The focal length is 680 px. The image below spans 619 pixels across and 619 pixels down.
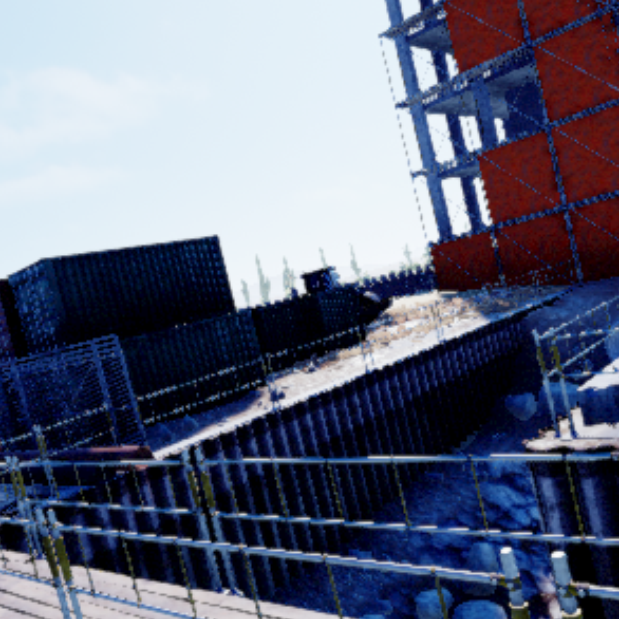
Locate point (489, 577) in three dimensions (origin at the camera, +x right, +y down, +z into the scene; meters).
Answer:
(0.71, 1.06, 2.62)

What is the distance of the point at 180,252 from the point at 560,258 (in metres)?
20.8

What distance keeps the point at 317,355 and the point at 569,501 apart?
18.6 m

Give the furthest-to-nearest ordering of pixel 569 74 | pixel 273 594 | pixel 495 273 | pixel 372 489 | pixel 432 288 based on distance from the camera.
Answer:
pixel 432 288, pixel 495 273, pixel 569 74, pixel 372 489, pixel 273 594

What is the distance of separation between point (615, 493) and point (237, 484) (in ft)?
29.9

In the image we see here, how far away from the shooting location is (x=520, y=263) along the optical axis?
35.3 metres

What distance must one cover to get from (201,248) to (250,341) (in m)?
3.54

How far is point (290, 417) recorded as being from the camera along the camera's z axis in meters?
16.7

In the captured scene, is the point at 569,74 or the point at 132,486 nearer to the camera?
the point at 132,486

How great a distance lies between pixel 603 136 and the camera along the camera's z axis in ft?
104

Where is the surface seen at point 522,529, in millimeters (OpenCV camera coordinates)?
(5812, 6012, 18184)

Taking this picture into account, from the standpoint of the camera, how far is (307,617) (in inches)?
211

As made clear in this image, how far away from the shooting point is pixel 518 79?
1506 inches

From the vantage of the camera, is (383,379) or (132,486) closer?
(132,486)

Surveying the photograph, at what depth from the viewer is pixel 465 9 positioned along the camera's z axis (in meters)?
35.0

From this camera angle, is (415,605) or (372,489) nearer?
(415,605)

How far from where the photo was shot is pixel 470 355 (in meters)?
23.4

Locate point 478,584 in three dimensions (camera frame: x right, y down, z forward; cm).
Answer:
(406, 661, 1596)

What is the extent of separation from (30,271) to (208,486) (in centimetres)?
1468

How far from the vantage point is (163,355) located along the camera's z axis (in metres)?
18.7

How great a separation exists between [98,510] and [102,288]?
8225 millimetres

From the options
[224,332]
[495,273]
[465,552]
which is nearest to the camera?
[465,552]

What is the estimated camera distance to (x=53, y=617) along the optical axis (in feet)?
21.7
